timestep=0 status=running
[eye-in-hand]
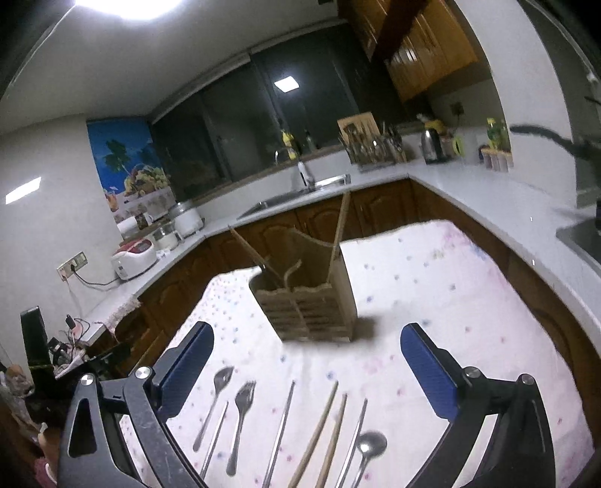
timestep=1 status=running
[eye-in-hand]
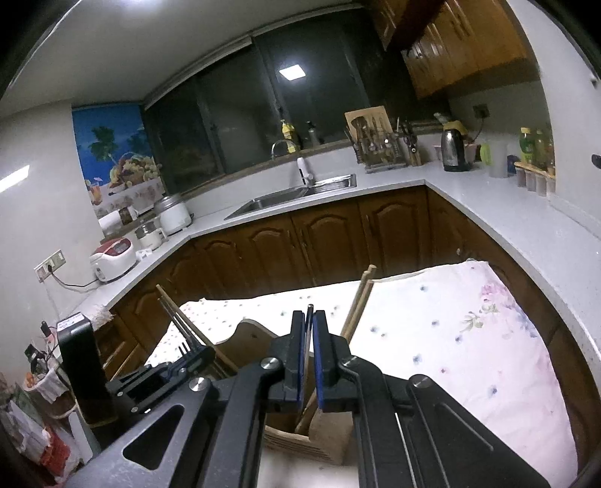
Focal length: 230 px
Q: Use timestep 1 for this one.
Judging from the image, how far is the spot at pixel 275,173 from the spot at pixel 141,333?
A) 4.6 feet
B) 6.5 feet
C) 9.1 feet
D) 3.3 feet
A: A
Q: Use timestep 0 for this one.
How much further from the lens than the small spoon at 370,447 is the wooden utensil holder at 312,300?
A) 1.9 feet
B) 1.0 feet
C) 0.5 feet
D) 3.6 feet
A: C
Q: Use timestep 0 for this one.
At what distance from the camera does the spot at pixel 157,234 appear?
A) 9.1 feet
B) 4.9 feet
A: B
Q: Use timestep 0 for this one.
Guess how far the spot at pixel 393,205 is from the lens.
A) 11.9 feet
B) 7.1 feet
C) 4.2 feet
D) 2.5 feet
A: C
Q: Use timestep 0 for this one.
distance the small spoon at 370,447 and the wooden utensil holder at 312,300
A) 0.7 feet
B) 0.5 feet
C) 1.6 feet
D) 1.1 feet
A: A
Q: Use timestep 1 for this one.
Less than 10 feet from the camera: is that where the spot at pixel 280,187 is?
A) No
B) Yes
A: B
